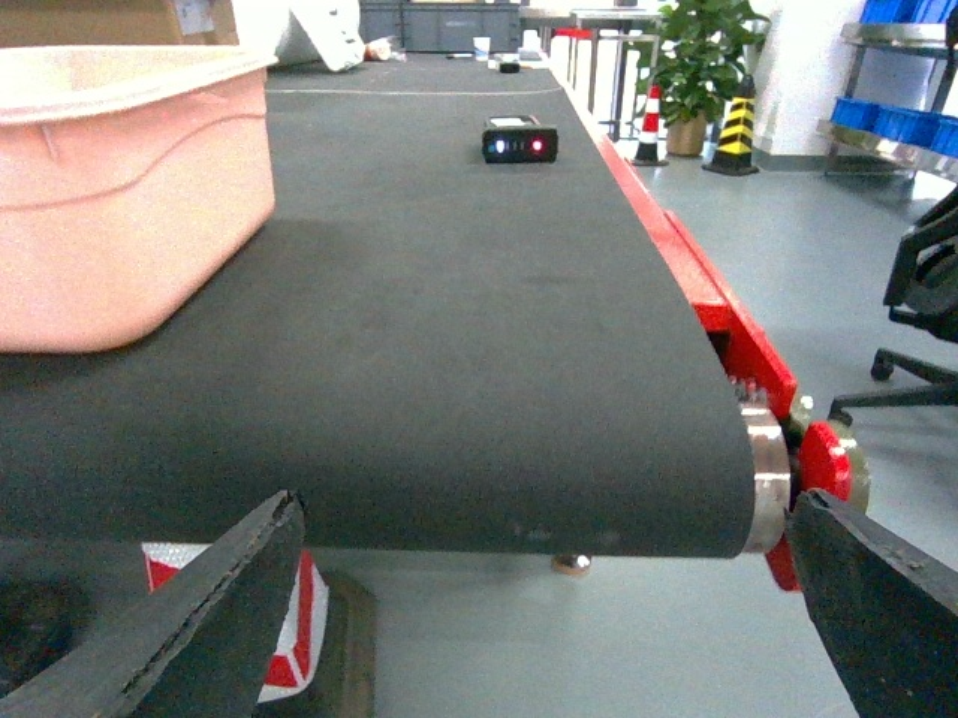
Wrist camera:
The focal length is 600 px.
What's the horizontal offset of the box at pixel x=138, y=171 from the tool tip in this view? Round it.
Left: 20 centimetres.

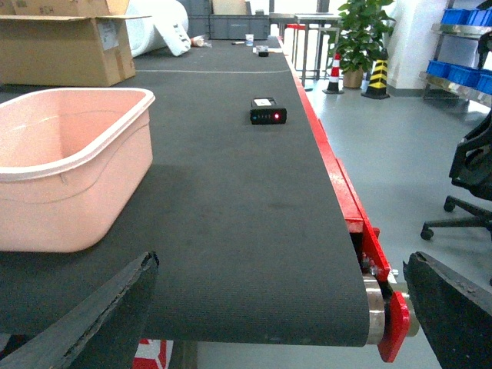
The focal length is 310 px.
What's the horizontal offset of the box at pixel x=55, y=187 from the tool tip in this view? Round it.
Left: 22 centimetres.

